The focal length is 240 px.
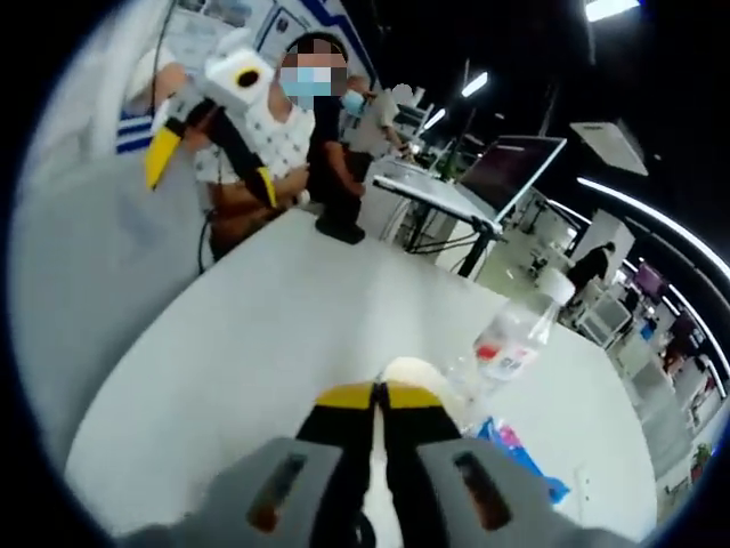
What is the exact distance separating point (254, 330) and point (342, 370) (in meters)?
0.099

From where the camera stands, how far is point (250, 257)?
0.304 meters

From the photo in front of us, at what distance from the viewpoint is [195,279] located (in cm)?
24.2

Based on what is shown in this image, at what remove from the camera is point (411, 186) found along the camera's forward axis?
397 millimetres

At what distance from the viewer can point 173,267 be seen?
20.7 cm

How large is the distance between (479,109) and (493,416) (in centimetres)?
501.3

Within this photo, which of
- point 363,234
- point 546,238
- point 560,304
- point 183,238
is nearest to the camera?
point 560,304

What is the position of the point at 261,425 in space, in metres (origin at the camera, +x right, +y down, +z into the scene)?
(-0.091, 0.118, 0.147)

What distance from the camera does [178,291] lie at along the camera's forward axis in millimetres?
216

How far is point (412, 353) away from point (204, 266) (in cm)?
29.0

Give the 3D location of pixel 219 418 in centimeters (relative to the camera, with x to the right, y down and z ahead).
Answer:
(-12.3, 11.1, 13.3)

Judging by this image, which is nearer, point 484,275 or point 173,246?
point 173,246

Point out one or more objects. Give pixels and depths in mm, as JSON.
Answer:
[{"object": "screen", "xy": [513, 166], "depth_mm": 429}, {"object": "table", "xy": [262, 331], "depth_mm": 222}, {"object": "white cup", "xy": [420, 377], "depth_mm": 147}]

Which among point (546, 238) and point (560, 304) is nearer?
point (560, 304)

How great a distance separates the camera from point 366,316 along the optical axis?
0.997 ft

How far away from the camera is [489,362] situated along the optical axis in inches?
7.81

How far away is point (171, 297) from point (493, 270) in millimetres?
3489

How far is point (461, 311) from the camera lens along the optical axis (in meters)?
0.409
